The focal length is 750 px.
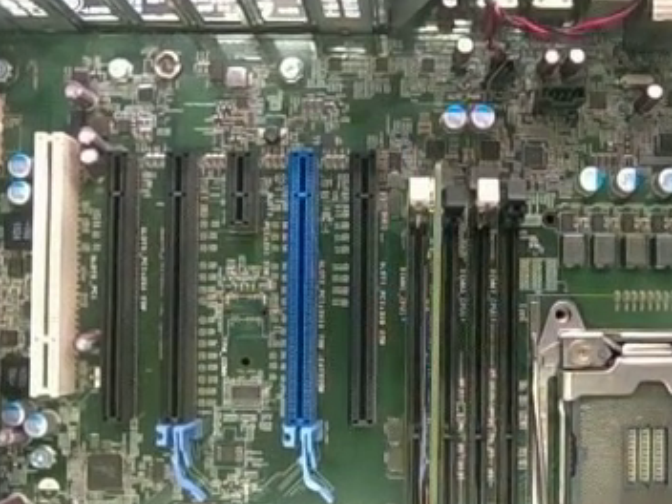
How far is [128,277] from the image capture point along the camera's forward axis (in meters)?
0.257

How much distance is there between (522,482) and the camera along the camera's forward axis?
24.6cm

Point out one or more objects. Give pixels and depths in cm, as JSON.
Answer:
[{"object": "white latches", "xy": [422, 189], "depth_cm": 23.9}, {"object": "CPU socket", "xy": [651, 455], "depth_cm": 24.2}]

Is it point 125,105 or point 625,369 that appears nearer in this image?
point 625,369

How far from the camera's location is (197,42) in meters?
0.268

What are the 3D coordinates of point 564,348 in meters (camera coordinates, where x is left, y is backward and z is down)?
(-0.076, -0.245, 0.032)

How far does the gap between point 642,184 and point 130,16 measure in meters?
0.181

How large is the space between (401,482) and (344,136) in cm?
11.9

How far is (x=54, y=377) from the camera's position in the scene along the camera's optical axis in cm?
24.7

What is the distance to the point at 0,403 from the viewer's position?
259mm

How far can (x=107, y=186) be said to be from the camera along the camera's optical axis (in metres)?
0.258

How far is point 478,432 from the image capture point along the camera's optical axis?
0.813ft

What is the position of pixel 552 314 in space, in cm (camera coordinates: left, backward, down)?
(-7.4, -25.0, 2.1)

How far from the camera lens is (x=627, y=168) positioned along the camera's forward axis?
0.245 m

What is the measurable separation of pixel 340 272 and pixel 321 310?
15 millimetres

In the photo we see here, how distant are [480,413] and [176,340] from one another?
10.4 centimetres
